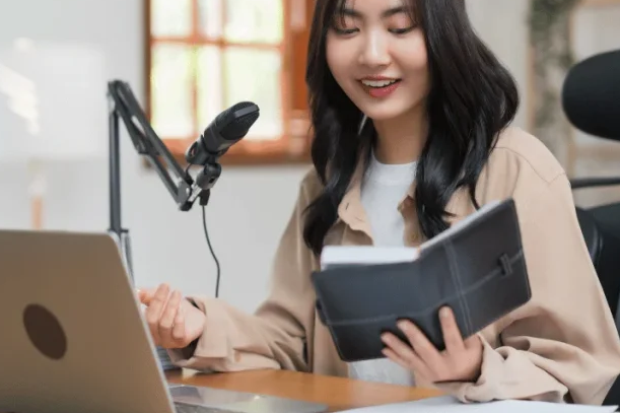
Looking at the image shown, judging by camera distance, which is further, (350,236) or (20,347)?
(350,236)

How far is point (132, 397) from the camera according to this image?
1.23 metres

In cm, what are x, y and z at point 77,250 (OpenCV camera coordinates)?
(-22, 4, 118)

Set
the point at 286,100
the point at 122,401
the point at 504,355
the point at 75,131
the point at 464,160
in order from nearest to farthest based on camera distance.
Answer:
the point at 122,401
the point at 504,355
the point at 464,160
the point at 75,131
the point at 286,100

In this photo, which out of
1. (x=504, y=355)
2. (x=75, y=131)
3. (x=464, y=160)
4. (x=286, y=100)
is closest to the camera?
(x=504, y=355)

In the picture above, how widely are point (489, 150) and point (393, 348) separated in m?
0.53

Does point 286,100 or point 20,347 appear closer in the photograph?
point 20,347

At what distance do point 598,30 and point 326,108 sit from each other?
3006mm

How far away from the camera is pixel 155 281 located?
12.9 feet

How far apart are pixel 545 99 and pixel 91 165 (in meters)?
1.82

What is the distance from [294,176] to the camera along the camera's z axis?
4346 millimetres

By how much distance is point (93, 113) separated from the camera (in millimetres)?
3275

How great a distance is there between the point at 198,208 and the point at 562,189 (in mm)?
2432

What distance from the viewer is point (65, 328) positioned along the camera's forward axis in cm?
125

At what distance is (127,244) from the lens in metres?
2.65

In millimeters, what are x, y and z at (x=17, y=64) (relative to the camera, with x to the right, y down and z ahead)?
(-733, -356, 3166)

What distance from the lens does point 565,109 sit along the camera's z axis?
2.11 metres

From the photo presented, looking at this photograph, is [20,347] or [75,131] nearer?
[20,347]

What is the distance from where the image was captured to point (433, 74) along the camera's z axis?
5.71ft

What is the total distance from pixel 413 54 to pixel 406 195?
21cm

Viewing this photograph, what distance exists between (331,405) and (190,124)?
2.71m

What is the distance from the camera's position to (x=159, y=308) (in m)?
1.62

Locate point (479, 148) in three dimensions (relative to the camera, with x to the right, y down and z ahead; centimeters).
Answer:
(23, -8, 174)
